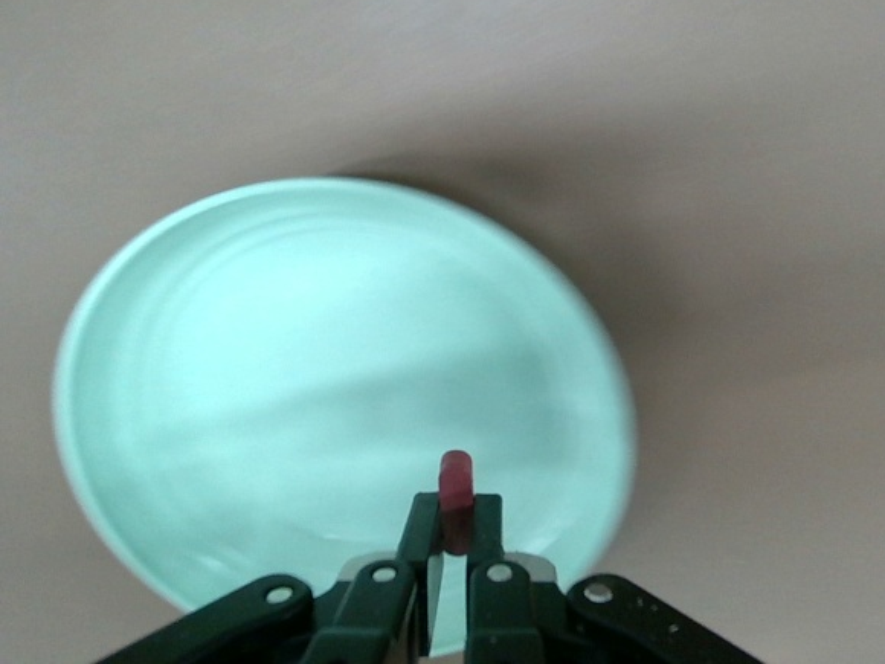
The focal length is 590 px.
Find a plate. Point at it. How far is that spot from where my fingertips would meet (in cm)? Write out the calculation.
Where the fingertips would meet: at (455, 528), depth ≈ 16.4 cm
Plate: at (276, 362), depth ≈ 21.1 cm
Ahead = object depth − fingertip depth = 21.1 − 16.4 = 4.7 cm
Right of the fingertips ≈ -6.7 cm
Down from the fingertips ≈ -4.1 cm
Straight-line distance = √(ahead² + right² + down²) = √(4.7² + (-6.7)² + (-4.1)²) = 9.2 cm
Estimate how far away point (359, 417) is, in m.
0.22
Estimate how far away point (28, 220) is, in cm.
20.0
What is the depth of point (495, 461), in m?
0.23
